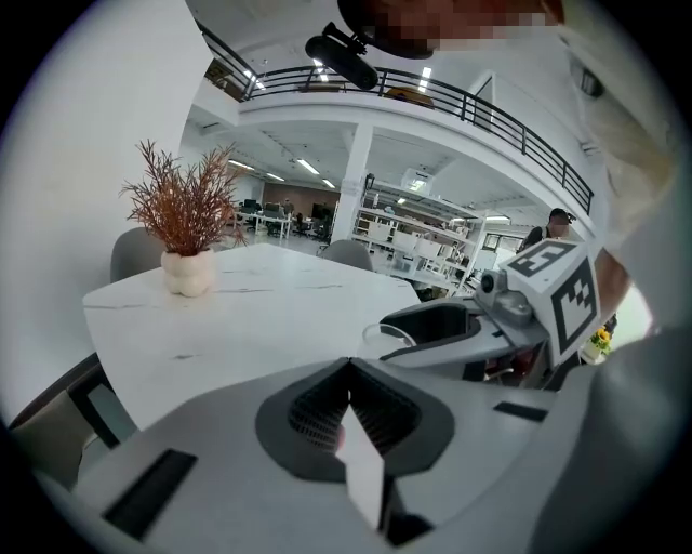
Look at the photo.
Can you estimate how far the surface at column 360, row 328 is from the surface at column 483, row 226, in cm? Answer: About 276.3 centimetres
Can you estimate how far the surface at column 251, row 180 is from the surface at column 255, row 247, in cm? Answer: About 563.3 centimetres
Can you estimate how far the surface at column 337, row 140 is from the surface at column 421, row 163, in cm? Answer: About 179.2 centimetres
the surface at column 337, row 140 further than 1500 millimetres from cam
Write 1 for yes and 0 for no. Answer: 1
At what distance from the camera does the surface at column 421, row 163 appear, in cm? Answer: About 285.3 centimetres
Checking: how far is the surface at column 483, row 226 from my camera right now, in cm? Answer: About 197.5 centimetres
